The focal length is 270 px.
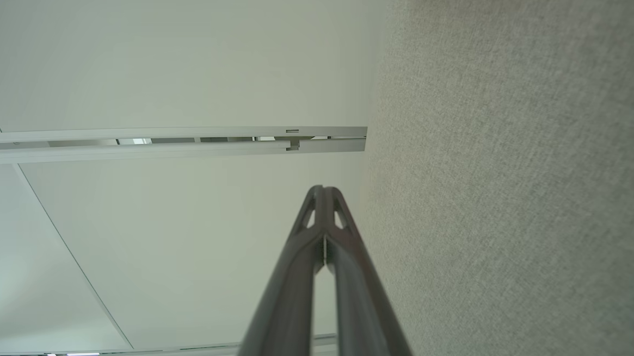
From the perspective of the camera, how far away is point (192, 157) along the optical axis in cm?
72.1

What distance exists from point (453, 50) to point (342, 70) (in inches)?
20.12

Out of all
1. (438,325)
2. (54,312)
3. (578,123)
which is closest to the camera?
(578,123)

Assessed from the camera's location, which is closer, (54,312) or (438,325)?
(438,325)

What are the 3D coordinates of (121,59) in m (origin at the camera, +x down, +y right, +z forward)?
(-0.274, -0.452, 0.601)

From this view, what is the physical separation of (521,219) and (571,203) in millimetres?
29

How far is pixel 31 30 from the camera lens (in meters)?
0.55

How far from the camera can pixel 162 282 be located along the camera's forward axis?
947 millimetres

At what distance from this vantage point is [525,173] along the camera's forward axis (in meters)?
0.14

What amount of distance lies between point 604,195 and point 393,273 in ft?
0.74

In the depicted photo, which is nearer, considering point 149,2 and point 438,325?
point 438,325

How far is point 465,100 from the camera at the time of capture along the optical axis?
0.18 metres

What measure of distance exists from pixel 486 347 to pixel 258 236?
0.78 meters

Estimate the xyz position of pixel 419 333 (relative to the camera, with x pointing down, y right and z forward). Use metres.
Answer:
(0.146, 0.096, 0.253)

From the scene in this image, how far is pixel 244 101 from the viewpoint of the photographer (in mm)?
689

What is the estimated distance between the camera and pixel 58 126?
66.0 centimetres

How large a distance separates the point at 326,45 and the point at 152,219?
2.308 feet

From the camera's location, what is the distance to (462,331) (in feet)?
0.63

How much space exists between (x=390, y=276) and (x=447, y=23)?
260mm

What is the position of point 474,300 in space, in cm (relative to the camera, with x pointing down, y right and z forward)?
(8.2, 10.6, 18.0)

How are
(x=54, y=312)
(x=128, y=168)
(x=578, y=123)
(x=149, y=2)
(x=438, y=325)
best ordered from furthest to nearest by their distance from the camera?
(x=54, y=312), (x=128, y=168), (x=149, y=2), (x=438, y=325), (x=578, y=123)

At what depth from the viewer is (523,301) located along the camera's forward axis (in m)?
0.14

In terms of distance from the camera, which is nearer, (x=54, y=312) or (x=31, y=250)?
(x=31, y=250)
